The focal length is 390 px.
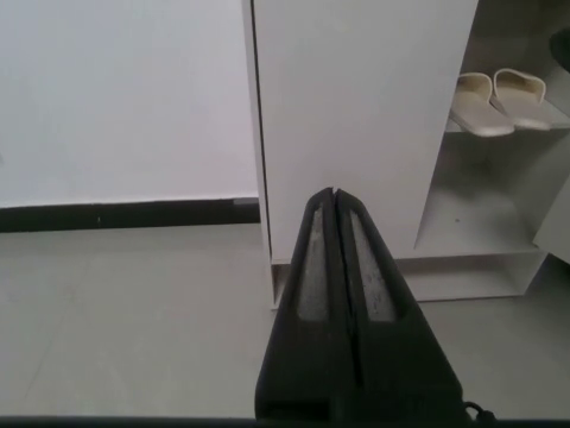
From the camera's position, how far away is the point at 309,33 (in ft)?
1.308

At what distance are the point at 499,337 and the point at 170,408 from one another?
57.2 centimetres

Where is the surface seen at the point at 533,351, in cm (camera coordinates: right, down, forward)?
(43.9, 24.2, 65.9)

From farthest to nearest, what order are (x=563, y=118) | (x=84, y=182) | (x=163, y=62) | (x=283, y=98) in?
(x=84, y=182), (x=163, y=62), (x=563, y=118), (x=283, y=98)

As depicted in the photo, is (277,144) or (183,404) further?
(183,404)

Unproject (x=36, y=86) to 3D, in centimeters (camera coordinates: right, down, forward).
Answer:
(-43.3, -22.3, 69.9)

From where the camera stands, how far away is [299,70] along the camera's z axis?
42.2cm

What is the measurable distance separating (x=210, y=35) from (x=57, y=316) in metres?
0.577

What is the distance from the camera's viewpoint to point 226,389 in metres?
0.618

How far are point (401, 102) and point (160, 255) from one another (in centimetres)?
59.2

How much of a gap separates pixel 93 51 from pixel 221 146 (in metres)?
0.266

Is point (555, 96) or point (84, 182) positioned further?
point (84, 182)

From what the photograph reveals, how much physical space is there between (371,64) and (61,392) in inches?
26.13

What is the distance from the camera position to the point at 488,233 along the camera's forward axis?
67.5cm

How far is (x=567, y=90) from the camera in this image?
57.1 centimetres

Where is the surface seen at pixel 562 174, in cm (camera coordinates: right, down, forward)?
(43.2, -6.2, 58.2)

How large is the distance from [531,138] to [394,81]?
0.382 metres

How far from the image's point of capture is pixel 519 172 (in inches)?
27.73

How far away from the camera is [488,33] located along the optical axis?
2.168ft

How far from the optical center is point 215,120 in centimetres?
74.9

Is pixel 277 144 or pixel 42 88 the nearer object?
pixel 277 144

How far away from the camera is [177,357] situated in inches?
26.09

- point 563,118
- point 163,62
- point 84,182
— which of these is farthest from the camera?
point 84,182
